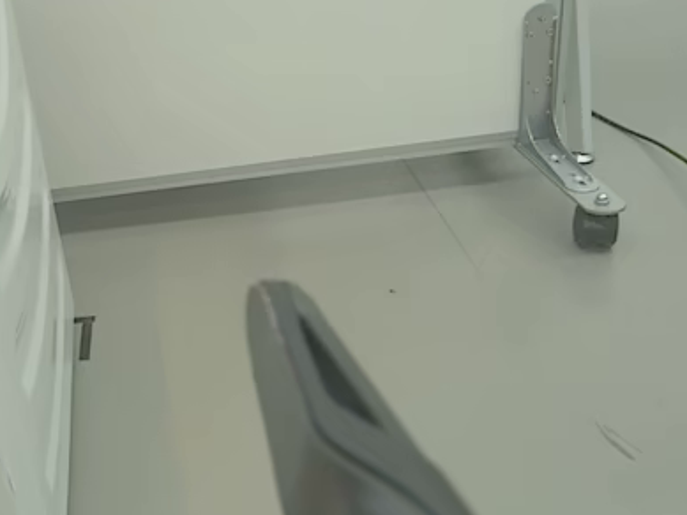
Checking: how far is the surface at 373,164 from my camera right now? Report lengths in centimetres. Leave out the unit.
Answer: 118.0
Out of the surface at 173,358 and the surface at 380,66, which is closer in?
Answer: surface at 173,358
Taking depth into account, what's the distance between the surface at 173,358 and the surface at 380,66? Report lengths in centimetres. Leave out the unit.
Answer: 39.7
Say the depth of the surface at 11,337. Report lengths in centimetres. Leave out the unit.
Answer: 50.9
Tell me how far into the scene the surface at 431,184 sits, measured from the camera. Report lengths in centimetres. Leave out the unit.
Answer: 113.3
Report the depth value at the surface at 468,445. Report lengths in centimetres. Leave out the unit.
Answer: 75.3
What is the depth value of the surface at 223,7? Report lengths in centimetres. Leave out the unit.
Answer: 92.4
